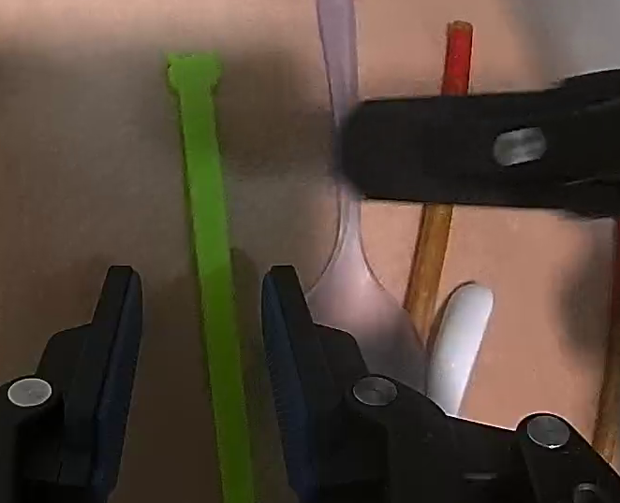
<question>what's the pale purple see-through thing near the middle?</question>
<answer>a spoon</answer>
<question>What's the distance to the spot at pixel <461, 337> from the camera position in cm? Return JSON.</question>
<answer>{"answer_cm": 15.1}</answer>
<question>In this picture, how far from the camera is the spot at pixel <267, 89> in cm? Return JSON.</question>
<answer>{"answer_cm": 15.3}</answer>
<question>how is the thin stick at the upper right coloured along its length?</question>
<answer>It has a red end and the rest is a wood-like brown.</answer>
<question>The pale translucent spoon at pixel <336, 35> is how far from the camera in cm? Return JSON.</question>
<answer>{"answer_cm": 16.3}</answer>
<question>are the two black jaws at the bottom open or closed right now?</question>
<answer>The gripper is open, with a gap between its jaws.</answer>
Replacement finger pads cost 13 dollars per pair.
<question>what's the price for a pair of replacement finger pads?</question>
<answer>13 dollars</answer>
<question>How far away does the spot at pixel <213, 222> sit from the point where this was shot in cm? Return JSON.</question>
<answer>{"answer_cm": 14.0}</answer>
